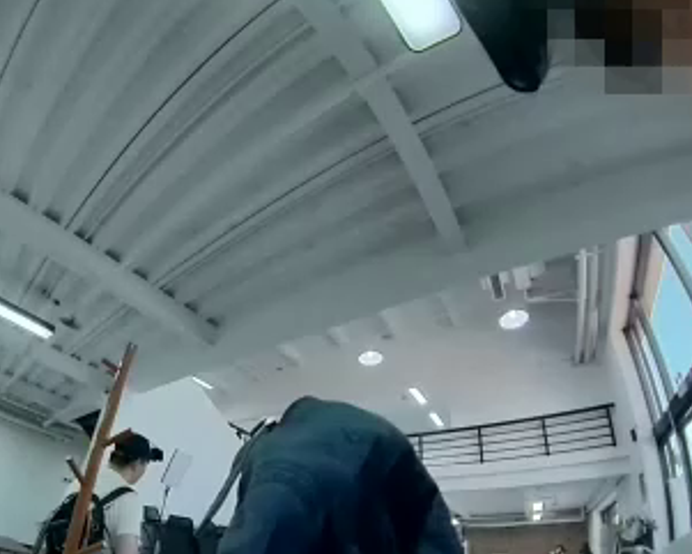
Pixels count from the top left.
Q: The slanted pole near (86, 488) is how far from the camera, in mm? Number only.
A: 545
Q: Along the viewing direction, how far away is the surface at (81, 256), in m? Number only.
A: 1.942
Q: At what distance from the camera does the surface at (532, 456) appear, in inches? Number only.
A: 247.5
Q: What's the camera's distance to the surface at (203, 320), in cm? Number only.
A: 269.5
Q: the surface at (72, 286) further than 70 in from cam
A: yes
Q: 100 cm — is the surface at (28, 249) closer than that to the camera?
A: no
